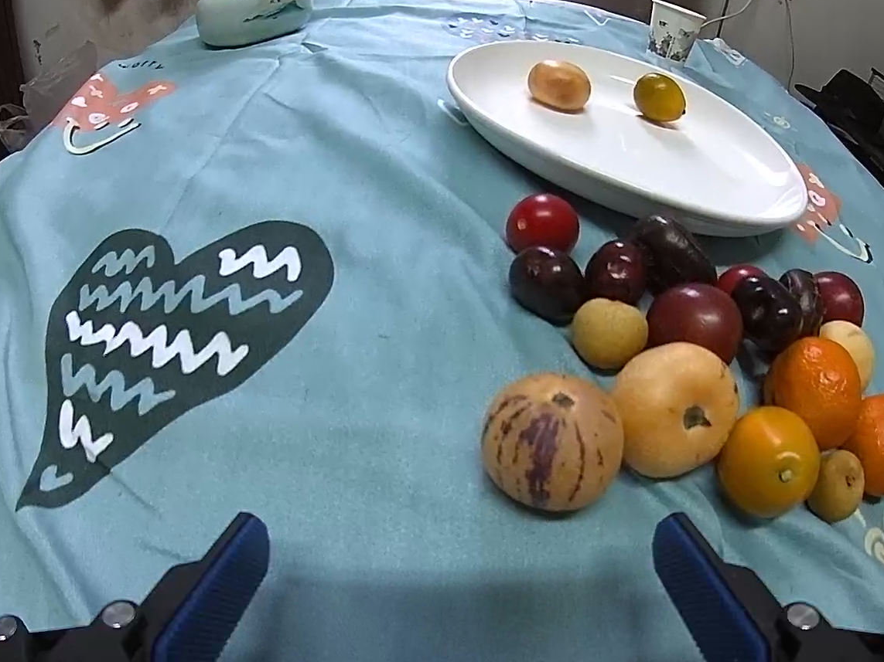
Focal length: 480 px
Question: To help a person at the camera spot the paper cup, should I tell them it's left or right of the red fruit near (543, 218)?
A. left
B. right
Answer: B.

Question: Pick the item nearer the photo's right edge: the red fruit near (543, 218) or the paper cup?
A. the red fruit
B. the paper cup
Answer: B.

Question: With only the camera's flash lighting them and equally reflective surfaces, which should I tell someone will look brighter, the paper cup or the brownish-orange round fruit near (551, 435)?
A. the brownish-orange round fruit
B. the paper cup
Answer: A.

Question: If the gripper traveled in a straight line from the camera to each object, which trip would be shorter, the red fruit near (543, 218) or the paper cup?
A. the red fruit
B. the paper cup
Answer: A.

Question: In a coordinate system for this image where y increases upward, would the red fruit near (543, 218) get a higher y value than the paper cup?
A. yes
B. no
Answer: B.

